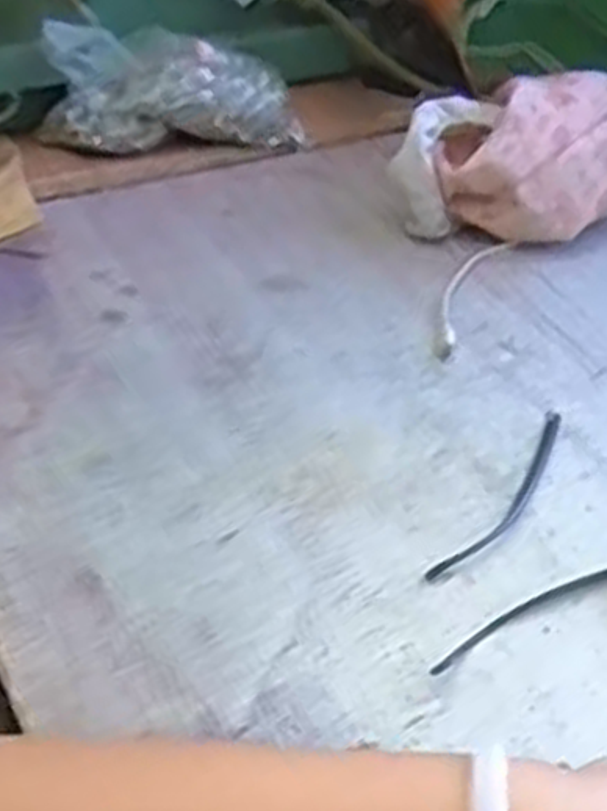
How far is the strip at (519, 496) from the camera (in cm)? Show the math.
Endpoints: (560, 414), (428, 584)
Physical span ≈ 10.7 cm
Span in pixels = sqrt((560 - 428)^2 + (584 - 414)^2) = 215 px
Focal length ≈ 1190 px
Distance from the camera = focal length * physical span / span in pixels = 1190 * 10.7 / 215 = 59.2 cm
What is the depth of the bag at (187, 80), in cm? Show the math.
Endpoints: (44, 119), (304, 141)
Physical span ≈ 18.5 cm
Span in pixels = sqrt((304 - 44)^2 + (141 - 119)^2) = 261 px
Distance from the camera = focal length * physical span / span in pixels = 1190 * 18.5 / 261 = 84.3 cm
